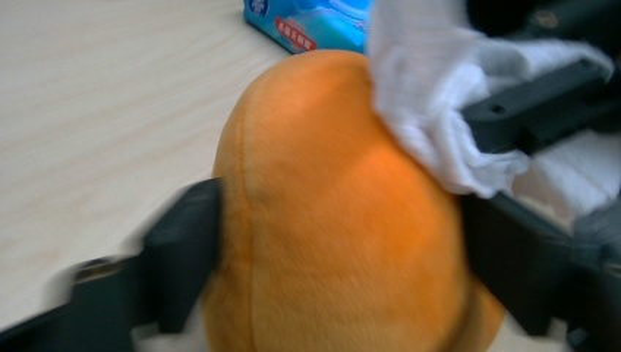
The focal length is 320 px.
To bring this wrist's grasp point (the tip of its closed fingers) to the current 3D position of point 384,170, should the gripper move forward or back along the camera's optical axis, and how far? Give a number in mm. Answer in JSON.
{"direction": "back", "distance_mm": 31}

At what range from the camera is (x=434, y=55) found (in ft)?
0.276

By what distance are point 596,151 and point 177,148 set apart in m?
0.208

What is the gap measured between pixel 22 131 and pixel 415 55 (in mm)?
234

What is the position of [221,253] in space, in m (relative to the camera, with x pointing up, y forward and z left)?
(-0.020, 0.081, 0.022)

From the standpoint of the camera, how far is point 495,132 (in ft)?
0.248

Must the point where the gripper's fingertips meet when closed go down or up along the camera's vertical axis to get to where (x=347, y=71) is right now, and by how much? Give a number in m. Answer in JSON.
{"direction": "up", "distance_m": 0.036}

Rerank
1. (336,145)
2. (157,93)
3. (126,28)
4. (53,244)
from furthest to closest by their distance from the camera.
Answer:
(126,28) → (157,93) → (53,244) → (336,145)

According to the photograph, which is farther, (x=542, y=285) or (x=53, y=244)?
(x=53, y=244)

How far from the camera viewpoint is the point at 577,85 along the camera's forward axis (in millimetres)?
73

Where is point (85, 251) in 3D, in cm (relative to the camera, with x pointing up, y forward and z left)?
(-3.7, 15.3, 10.9)

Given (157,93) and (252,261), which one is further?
(157,93)

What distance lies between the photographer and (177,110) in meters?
0.237

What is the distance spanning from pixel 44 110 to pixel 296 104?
0.704 ft

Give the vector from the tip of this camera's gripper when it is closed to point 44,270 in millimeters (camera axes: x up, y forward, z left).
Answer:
(-37, 31, 132)

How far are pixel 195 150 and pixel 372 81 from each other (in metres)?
0.158

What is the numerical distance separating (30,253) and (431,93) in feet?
0.607

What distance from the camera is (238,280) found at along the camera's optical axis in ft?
0.252

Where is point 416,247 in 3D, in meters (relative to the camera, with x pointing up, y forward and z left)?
(-0.018, 0.082, -0.028)

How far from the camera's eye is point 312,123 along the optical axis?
0.089 metres

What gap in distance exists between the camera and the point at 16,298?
134 millimetres

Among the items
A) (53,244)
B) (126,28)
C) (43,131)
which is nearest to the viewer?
(53,244)

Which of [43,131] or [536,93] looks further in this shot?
[43,131]

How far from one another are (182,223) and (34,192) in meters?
0.160

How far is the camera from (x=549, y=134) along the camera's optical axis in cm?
7.7

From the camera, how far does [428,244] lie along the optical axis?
3.23 inches

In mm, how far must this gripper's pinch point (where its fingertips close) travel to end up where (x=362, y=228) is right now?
34
